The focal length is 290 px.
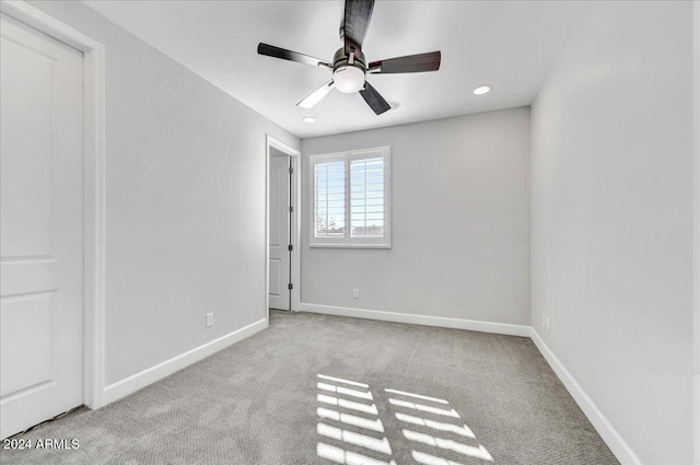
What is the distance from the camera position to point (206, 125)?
2721 mm

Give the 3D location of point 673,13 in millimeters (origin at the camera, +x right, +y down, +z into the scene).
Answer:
(1225, -829, 1098)

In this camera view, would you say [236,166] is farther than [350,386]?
Yes

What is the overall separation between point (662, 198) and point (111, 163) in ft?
9.75

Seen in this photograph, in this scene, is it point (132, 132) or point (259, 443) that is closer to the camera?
point (259, 443)

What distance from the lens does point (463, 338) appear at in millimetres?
3191

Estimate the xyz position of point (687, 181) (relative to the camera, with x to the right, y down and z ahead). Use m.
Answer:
(1.19, -0.18, 1.02)

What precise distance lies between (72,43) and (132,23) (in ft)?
1.29

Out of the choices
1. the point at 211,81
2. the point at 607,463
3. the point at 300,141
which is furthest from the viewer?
the point at 300,141

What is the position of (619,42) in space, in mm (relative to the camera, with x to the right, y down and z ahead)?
(1355, -956, 1455)

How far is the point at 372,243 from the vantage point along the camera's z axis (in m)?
3.93

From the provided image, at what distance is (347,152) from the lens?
407 cm

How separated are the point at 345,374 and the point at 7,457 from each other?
191 centimetres

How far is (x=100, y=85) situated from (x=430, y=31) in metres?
2.24

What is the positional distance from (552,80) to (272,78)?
2452mm

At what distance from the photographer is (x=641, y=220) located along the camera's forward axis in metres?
1.26

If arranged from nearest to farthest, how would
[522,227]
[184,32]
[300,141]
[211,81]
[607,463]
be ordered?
[607,463]
[184,32]
[211,81]
[522,227]
[300,141]

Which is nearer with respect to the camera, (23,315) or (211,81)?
(23,315)

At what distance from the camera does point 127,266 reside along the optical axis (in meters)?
2.05

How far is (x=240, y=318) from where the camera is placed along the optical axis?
10.4ft

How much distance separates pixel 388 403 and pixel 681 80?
2.16 m

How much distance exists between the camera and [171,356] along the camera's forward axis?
2373 mm

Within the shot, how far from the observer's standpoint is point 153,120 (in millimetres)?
2236
